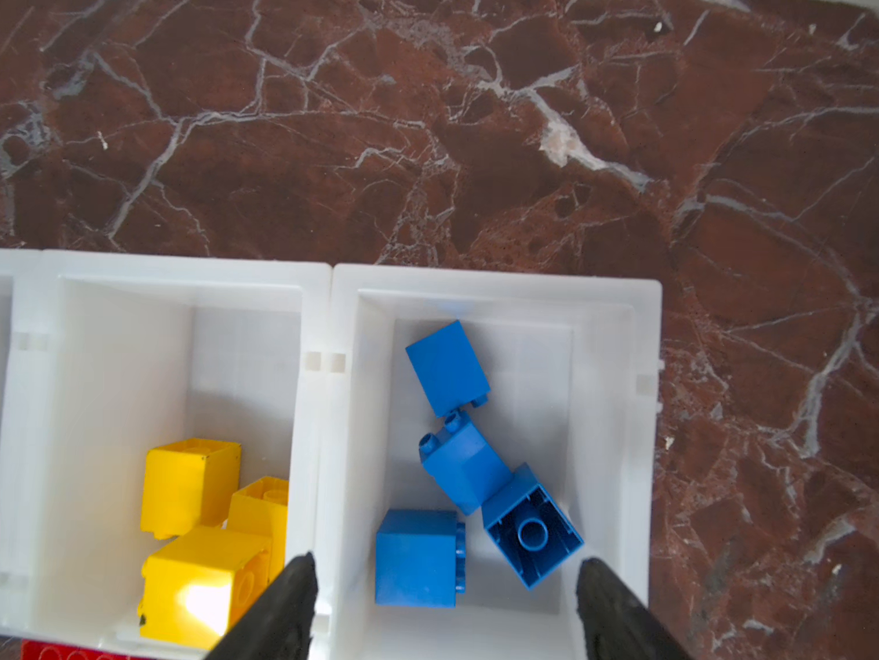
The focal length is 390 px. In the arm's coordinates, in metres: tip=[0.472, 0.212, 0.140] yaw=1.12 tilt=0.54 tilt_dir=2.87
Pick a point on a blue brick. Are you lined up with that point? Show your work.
Blue brick: at (461, 460)
Where the gripper would land: (460, 471)
Offset right in the image ≈ 0.001 m
Offset up in the image ≈ 0.005 m
Image right, in the arm's axes = (cos(yaw), sin(yaw)) = (cos(1.12), sin(1.12)) = (0.436, 0.900)
Image up, in the arm's axes = (-sin(yaw), cos(yaw)) = (-0.900, 0.436)
Move = offset right * image right + offset up * image up = 0.001 * (0.436, 0.900) + 0.005 * (-0.900, 0.436) = (-0.004, 0.003) m
New position = tip + move = (0.472, 0.212) + (-0.004, 0.003) = (0.468, 0.215) m
Length of the move = sqrt((-0.004)^2 + 0.003^2) = 0.005 m
Lined up (within 0.02 m)? 0.005 < 0.02, so yes
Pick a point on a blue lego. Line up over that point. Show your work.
Blue lego: at (531, 530)
Where the gripper would land: (460, 471)
Offset right in the image ≈ 0.033 m
Offset up in the image ≈ -0.023 m
Image right, in the arm's axes = (cos(yaw), sin(yaw)) = (cos(1.12), sin(1.12)) = (0.436, 0.900)
Image up, in the arm's axes = (-sin(yaw), cos(yaw)) = (-0.900, 0.436)
Move = offset right * image right + offset up * image up = 0.033 * (0.436, 0.900) + (-0.023) * (-0.900, 0.436) = (0.035, 0.020) m
New position = tip + move = (0.472, 0.212) + (0.035, 0.020) = (0.507, 0.232) m
Length of the move = sqrt(0.035^2 + 0.020^2) = 0.040 m
Lined up to begin with (within 0.02 m)? 0.040 >= 0.02, so no
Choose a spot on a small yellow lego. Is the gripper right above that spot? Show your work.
Small yellow lego: at (206, 574)
Where the gripper would land: (460, 471)
Offset right in the image ≈ -0.102 m
Offset up in the image ≈ -0.032 m
Image right, in the arm's axes = (cos(yaw), sin(yaw)) = (cos(1.12), sin(1.12)) = (0.436, 0.900)
Image up, in the arm's axes = (-sin(yaw), cos(yaw)) = (-0.900, 0.436)
Move = offset right * image right + offset up * image up = -0.102 * (0.436, 0.900) + (-0.032) * (-0.900, 0.436) = (-0.016, -0.106) m
New position = tip + move = (0.472, 0.212) + (-0.016, -0.106) = (0.456, 0.106) m
Length of the move = sqrt((-0.016)^2 + (-0.106)^2) = 0.107 m
Lined up (within 0.02 m)? 0.107 >= 0.02, so no
